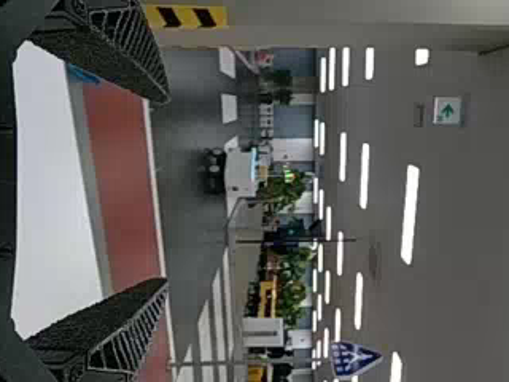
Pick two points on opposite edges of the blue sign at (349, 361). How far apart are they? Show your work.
Actual size ≈ 45.5 cm
Endpoints: (331, 361), (380, 361)
Size in the image = 380 - 331 = 49 px
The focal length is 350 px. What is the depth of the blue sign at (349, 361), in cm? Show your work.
Distance from the camera = focal length · actual size / size in the image = 350 · 45.5 / 49 = 325.0 cm
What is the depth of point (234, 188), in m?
5.156
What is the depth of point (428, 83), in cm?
382.5
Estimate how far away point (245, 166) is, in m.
5.256
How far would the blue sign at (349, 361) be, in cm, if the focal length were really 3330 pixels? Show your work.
Distance from the camera = focal length · actual size / size in the image = 3330 · 45.5 / 49 = 3092.1 cm
